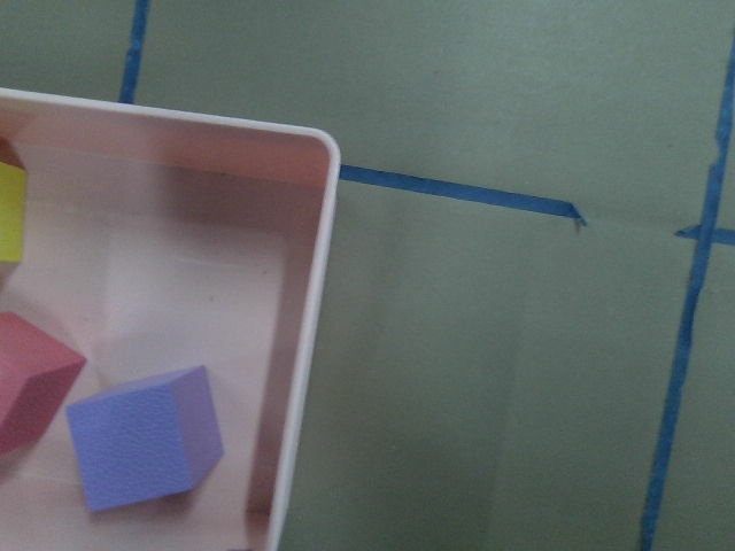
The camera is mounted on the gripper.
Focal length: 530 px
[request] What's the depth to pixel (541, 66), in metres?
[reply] The camera is 0.354 metres from pixel (541, 66).
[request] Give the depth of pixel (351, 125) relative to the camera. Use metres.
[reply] Somewhere near 0.356 metres.
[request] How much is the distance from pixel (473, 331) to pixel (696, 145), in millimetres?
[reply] Approximately 192 millimetres.
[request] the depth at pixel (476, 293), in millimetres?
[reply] About 353 millimetres.
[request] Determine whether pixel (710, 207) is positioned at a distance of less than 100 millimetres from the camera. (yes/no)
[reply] no
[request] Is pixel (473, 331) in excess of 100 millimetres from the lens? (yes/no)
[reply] yes
